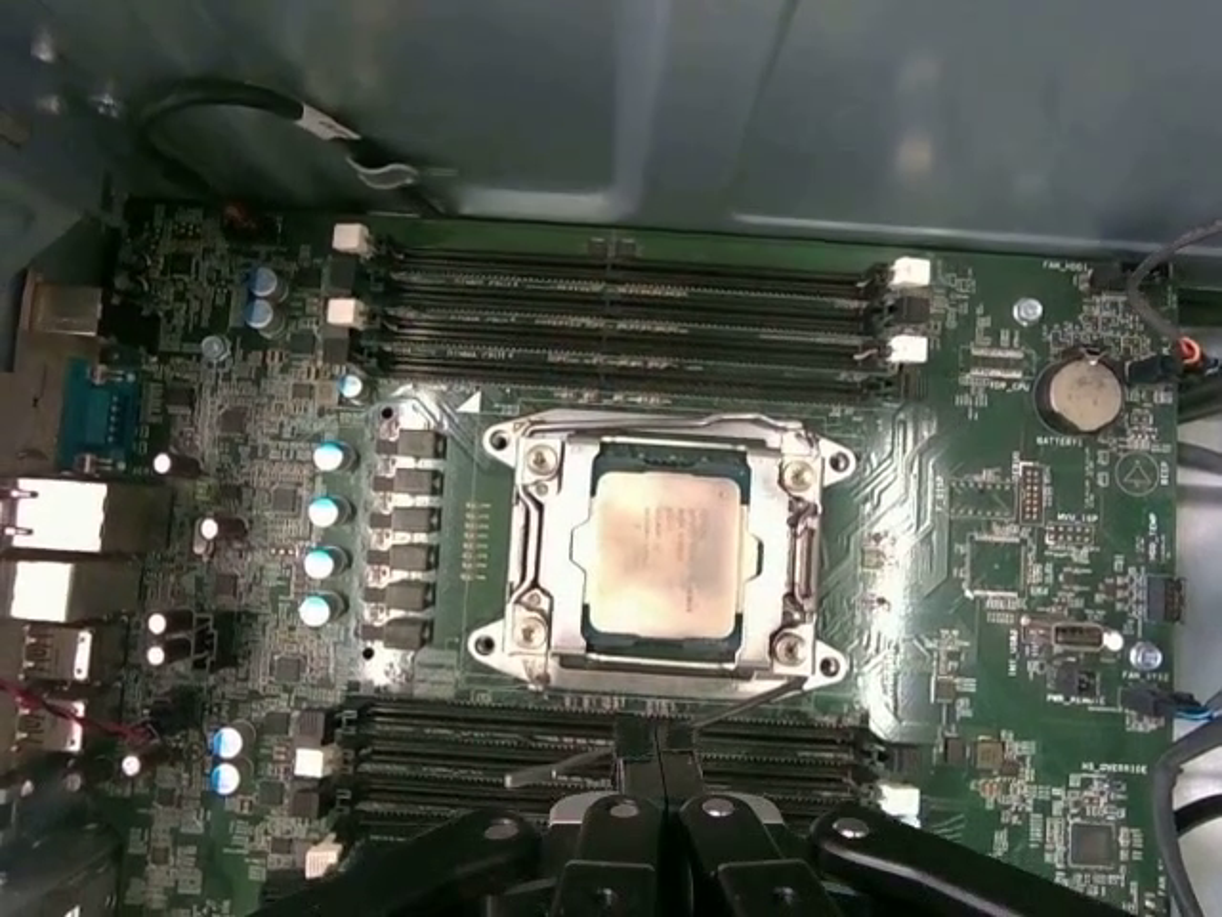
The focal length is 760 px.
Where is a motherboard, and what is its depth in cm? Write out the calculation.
Pixel: (520, 486)
Edge pixels: (144, 559), (1173, 557)
Apparent span = sqrt((1173 - 144)**2 + (559 - 557)**2) = 1029 px
True span ~ 28.6 cm
Distance = focal length * true span / apparent span = 760 * 28.6 / 1029 = 21.1 cm
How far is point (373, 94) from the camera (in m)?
0.164
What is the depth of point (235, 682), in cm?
20.6
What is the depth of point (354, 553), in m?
0.208
